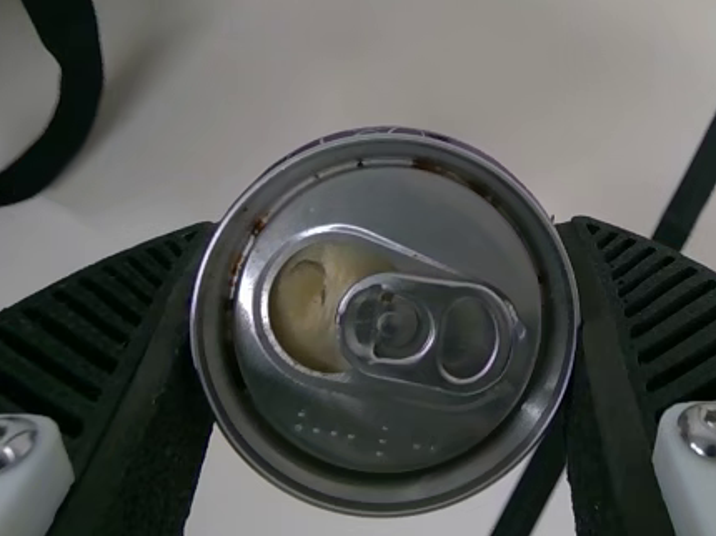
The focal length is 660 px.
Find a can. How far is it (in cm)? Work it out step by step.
Position in the image: (383, 312)
Endpoints: (313, 142), (456, 499)
Size in the image = sqrt((456 - 313)^2 + (499 - 142)^2) = 385 px
Actual size: about 5.4 cm
Depth = focal length * actual size / size in the image = 660 * 5.4 / 385 = 9.3 cm
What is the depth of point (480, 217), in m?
0.096
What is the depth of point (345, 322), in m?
0.092
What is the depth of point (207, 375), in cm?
9.0
